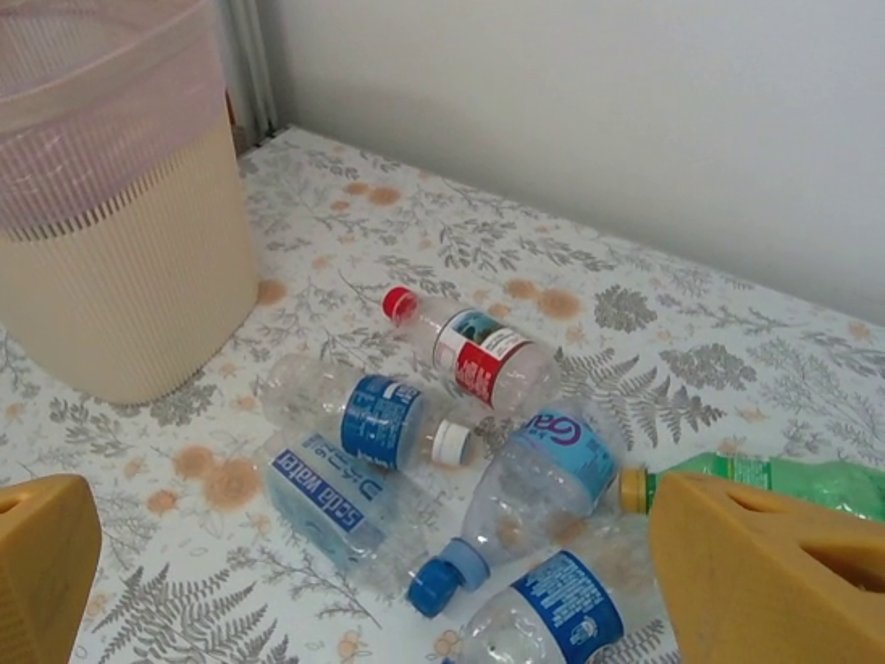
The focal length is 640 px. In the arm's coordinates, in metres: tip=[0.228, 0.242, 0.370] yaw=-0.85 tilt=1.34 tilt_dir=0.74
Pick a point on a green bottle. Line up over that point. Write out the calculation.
Green bottle: at (840, 485)
Spot straight below the gripper: below the picture
Error right in the picture ≈ 0.266 m
Error up in the picture ≈ 0.168 m
Picture right, in the arm's axes = (cos(yaw), sin(yaw)) = (cos(-0.85), sin(-0.85)) = (0.660, -0.751)
Picture up, in the arm's axes = (-sin(yaw), cos(yaw)) = (0.751, 0.660)
Move = error right · picture right + error up · picture up = 0.266 · (0.660, -0.751) + 0.168 · (0.751, 0.660) = (0.302, -0.089) m
Goal = tip + move = (0.228, 0.242) + (0.302, -0.089) = (0.530, 0.153) m
Length of the move = √(0.302² + (-0.089)²) = 0.315 m
Lined up before the move (within 0.02 m)? 0.315 ≥ 0.02, so no
